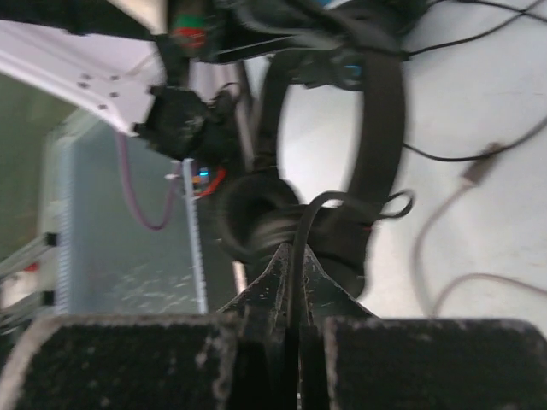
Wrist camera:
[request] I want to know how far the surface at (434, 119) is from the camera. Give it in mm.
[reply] I'd estimate 387 millimetres.
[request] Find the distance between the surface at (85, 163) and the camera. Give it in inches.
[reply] It's about 31.8 inches away.
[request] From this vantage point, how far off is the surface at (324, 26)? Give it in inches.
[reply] About 8.1 inches.
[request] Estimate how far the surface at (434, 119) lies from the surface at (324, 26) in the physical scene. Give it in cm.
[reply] Looks like 23.3 centimetres.
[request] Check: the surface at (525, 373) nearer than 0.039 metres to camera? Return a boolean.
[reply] true
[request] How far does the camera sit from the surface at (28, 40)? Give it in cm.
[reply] Looks like 37.6 centimetres.
